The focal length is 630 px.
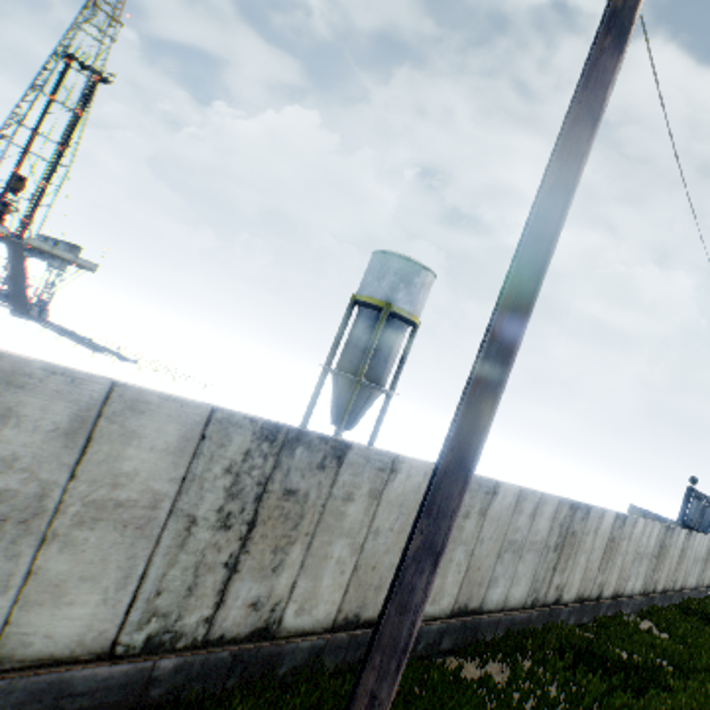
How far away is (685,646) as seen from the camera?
20.7m

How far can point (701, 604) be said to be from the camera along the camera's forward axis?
30.7 meters

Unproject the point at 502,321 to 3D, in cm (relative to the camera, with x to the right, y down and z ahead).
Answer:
(91, -20, 370)

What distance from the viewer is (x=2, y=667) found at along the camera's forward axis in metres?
6.83

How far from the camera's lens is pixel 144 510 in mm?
7457

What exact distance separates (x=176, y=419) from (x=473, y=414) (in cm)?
461

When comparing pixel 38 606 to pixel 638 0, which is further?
pixel 38 606

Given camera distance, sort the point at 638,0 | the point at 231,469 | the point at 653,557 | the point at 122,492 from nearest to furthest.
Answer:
the point at 638,0 → the point at 122,492 → the point at 231,469 → the point at 653,557

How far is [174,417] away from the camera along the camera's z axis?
24.3ft

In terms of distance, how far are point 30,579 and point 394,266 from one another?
102 ft

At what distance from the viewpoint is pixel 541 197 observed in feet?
12.4

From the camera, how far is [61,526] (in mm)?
6870

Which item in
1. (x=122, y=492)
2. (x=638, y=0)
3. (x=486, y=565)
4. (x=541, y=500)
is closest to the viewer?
(x=638, y=0)

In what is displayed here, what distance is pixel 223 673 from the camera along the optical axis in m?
8.82

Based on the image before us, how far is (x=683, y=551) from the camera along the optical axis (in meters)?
27.6

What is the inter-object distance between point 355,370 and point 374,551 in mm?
26300

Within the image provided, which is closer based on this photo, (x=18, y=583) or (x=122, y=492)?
(x=18, y=583)

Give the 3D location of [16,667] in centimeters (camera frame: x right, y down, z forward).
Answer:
(-322, 307, 693)

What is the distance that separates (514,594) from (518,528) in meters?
1.94

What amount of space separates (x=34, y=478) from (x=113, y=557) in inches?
52.6

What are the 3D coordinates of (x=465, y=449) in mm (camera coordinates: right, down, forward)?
(669, 554, 3638)

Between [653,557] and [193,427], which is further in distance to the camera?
[653,557]

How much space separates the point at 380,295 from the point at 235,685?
2882 cm
